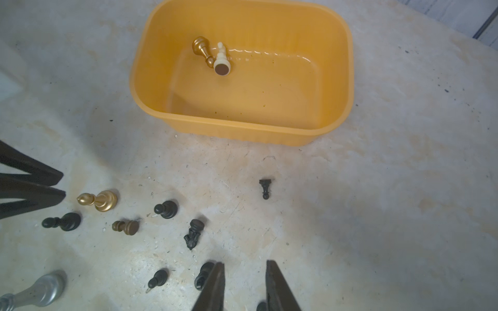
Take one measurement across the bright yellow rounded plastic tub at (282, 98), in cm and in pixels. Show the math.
Real span ≈ 23.9 cm
Edge pixels: (135, 56), (353, 80)
Span in pixels = √((353 − 135)² + (80 − 56)²) = 219 px
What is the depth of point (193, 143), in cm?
24.1
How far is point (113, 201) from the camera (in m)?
0.219
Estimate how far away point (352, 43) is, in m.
0.196
